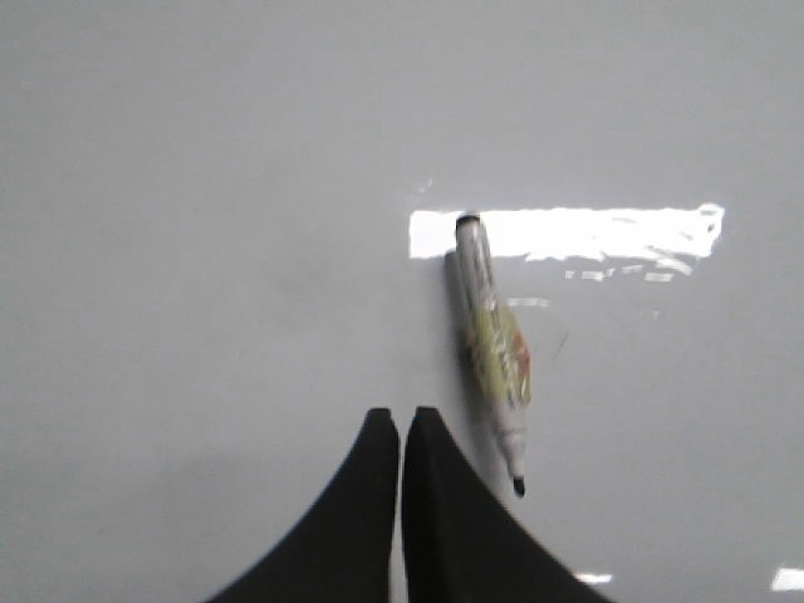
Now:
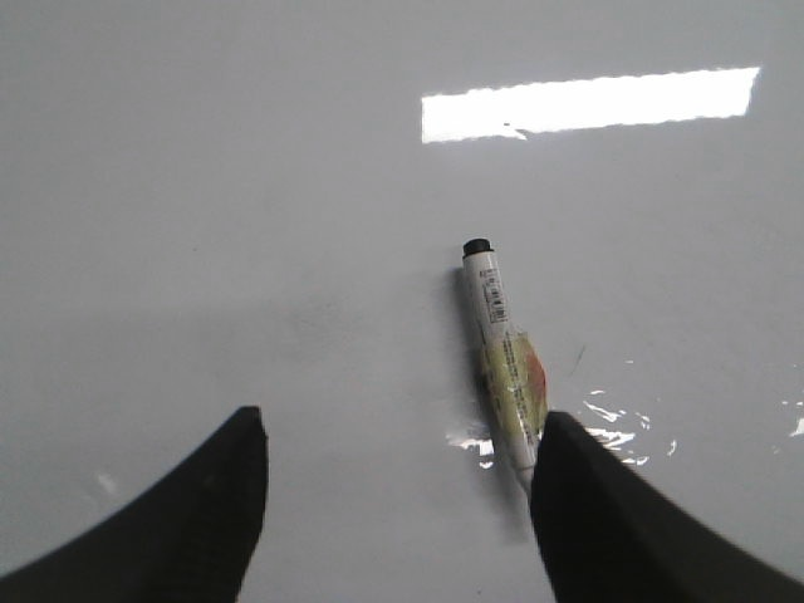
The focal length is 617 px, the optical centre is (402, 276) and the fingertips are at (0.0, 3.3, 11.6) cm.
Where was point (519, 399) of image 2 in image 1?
[503, 363]
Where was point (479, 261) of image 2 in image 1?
[469, 231]
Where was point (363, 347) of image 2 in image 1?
[350, 315]
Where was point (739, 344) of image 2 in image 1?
[715, 342]
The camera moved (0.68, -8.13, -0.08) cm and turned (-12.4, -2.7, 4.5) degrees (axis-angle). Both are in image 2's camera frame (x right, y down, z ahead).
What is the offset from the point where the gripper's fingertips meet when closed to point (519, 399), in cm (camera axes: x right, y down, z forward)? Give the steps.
Same point in image 1: (503, 363)
Lens distortion: small
With the camera's turn undone = (503, 363) rotated by (12.4, 2.7, -4.5) degrees = (534, 220)
Parallax in y = 220 - 399 = -179 px
Pixels from centre = 220 - 276 = -56 px
Depth = (focal length * move down - pixels from centre * move ahead) / parallax = (617 * (-8.13) - (-56) * (-0.08)) / (-179) = (-5016.21 - 4.48) / (-179) = -5020.69 / (-179) = 28.0 cm
Right of the camera = (x - centre x) * depth / focal length = (519 - 402) * 28.0 / 617 = 5.3 cm
Down from the camera = (y - centre y) * depth / focal length = (399 - 276) * 28.0 / 617 = 5.6 cm
Offset = (right, down, depth) - fingertips = (5.3, 5.6, 28.0) - (0.0, 3.3, 11.6) = (5.3, 2.3, 16.4) cm
Would the fingertips close on that exact spot? no
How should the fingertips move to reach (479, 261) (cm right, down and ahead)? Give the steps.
Same point in image 1: (469, 231)
Lens distortion: small
With the camera's turn undone = (469, 231) rotated by (12.4, 2.7, -4.5) degrees = (493, 85)
Parallax in y = 85 - 261 = -176 px
Pixels from centre = 85 - 276 = -191 px
Depth = (focal length * move down - pixels from centre * move ahead) / parallax = (617 * (-8.13) - (-191) * (-0.08)) / (-176) = (-5016.21 - 15.28) / (-176) = -5031.49 / (-176) = 28.6 cm
Right of the camera = (x - centre x) * depth / focal length = (479 - 402) * 28.6 / 617 = 3.6 cm
Down from the camera = (y - centre y) * depth / focal length = (261 - 276) * 28.6 / 617 = -0.7 cm
Offset = (right, down, depth) - fingertips = (3.6, -0.7, 28.6) - (0.0, 3.3, 11.6) = (3.6, -4.0, 17.0) cm
Would the fingertips close on that exact spot? no
